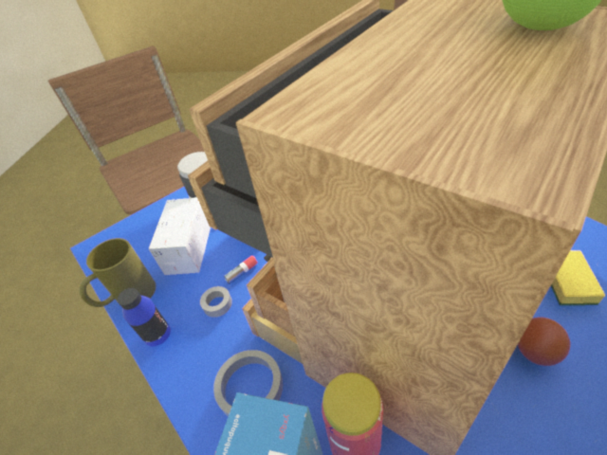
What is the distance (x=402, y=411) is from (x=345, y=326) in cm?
14.9

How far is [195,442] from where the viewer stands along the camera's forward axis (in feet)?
1.778

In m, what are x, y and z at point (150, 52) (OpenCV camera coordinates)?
(-0.628, -0.719, 1.641)

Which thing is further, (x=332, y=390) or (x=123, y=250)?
(x=123, y=250)

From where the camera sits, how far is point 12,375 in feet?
5.327

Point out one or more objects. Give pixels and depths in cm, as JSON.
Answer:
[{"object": "jar", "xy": [353, 415], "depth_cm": 39.7}, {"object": "ball", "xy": [544, 342], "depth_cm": 51.1}]

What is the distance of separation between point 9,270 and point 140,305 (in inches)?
75.02

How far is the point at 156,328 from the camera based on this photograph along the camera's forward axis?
0.632m

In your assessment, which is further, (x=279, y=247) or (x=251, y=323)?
(x=251, y=323)

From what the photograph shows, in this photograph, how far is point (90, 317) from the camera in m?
1.779

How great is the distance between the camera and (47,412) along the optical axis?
1.496 metres

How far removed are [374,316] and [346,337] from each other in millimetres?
78

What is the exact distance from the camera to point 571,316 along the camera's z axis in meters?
0.595

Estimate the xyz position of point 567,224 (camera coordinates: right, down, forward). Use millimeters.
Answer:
(126, -1, 181)

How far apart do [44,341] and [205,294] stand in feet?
4.707

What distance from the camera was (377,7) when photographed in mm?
474

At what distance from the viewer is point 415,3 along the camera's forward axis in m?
0.417

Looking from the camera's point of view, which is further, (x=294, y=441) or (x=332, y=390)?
(x=332, y=390)
